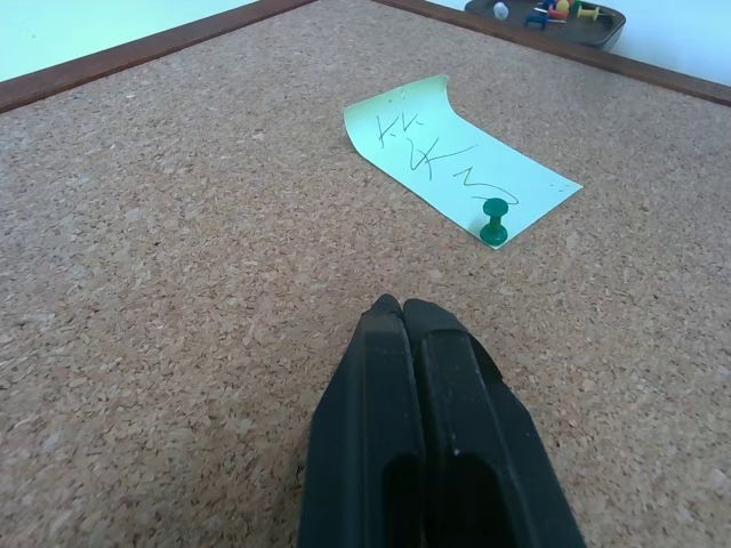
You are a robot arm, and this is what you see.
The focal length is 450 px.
Operator: From the camera, how far is the green pushpin near column 492, row 223? No need to be exact.
Robot: 129 mm
Operator: Camera distance of point column 203, row 139? No need to be exact.
Robot: 157 mm
Operator: Please report the distance between the lens and point column 50, row 410. No need to be exact.
Robot: 89 mm
Operator: In this picture, how far from the camera is point column 689, row 240? No need to be exact.
Robot: 140 mm
